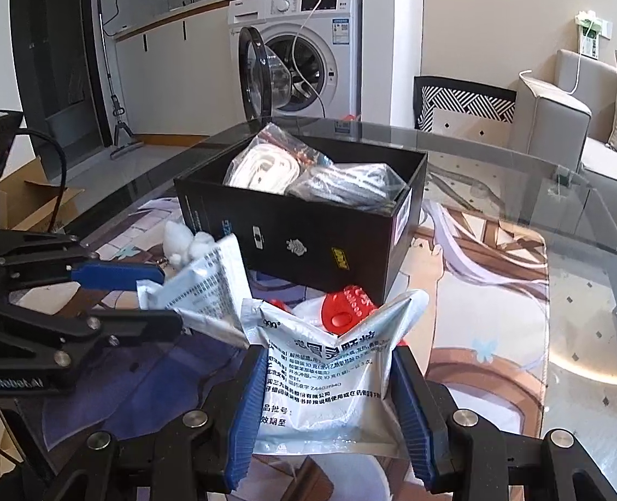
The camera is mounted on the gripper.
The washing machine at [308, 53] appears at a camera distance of 120.0 cm.
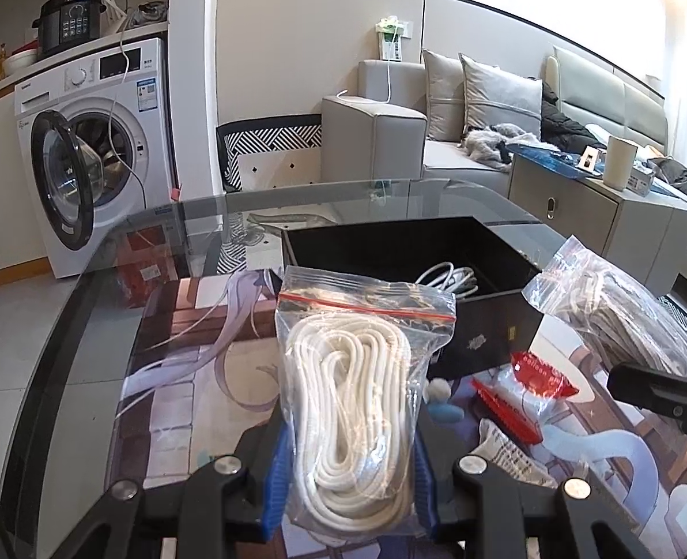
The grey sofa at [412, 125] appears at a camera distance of 102.0 cm.
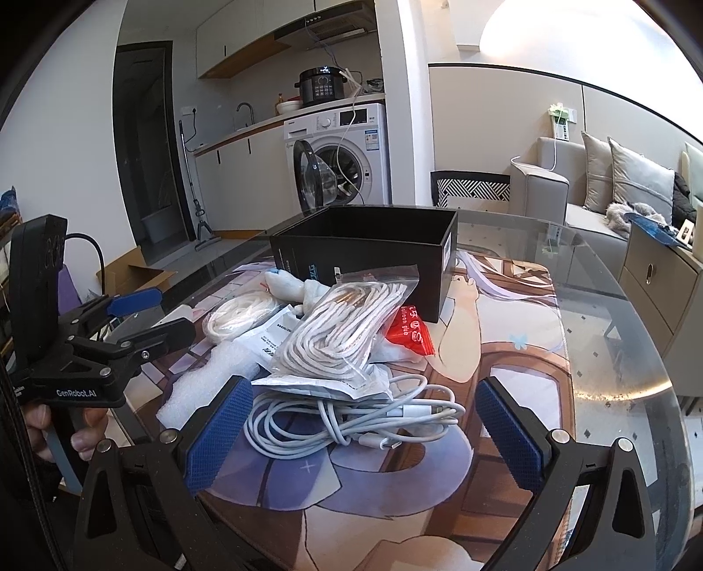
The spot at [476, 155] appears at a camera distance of 143.1 cm.
